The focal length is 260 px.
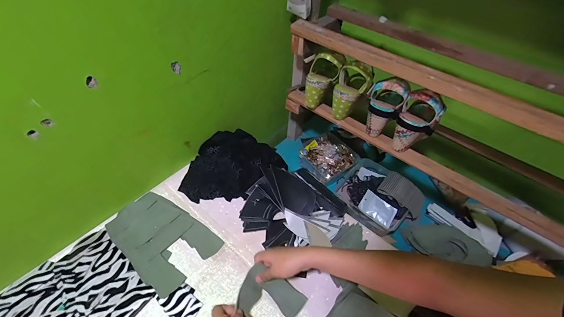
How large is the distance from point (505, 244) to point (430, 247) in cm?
23.3

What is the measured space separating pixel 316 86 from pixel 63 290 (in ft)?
2.23

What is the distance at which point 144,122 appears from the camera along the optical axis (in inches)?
20.78

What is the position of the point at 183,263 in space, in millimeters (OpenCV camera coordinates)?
(-205, 219, 536)

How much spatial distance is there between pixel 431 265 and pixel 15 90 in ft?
2.05

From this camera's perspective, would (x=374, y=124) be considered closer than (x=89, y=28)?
No

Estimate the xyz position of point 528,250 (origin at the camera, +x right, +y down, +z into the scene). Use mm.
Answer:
(673, 251, 703)

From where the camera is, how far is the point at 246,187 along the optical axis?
0.64 metres

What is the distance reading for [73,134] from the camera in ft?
1.45

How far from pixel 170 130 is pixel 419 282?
21.98 inches

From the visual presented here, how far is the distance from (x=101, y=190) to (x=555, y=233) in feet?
2.98

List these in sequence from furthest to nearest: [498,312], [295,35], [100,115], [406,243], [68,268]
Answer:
1. [406,243]
2. [295,35]
3. [68,268]
4. [100,115]
5. [498,312]

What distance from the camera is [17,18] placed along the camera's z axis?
1.121 feet

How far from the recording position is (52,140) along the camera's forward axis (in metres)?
0.42

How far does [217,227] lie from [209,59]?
1.279 feet

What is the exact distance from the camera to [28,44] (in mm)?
358

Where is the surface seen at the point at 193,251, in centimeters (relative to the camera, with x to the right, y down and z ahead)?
(-19.0, 20.0, 55.3)

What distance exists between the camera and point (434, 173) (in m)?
0.59

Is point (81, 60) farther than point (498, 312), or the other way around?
point (81, 60)

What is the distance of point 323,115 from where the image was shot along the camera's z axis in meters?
0.72

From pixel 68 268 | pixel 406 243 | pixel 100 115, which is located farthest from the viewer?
pixel 406 243

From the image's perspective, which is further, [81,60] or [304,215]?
[304,215]

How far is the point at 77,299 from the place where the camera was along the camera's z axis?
47.4 centimetres
